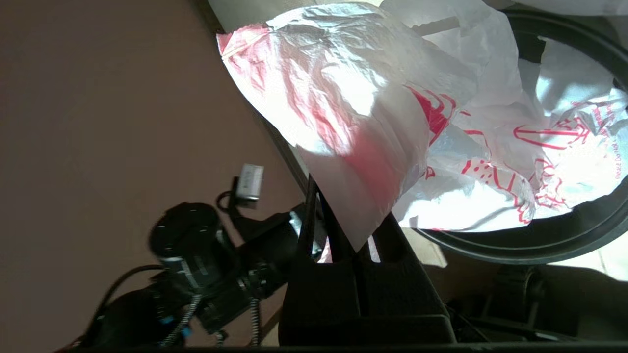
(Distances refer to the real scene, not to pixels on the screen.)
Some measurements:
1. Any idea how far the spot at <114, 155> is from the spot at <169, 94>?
~0.188 metres
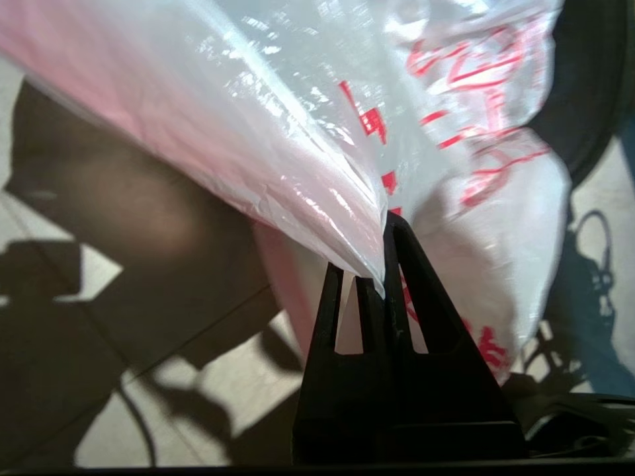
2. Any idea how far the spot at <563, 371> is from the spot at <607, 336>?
~0.114 metres
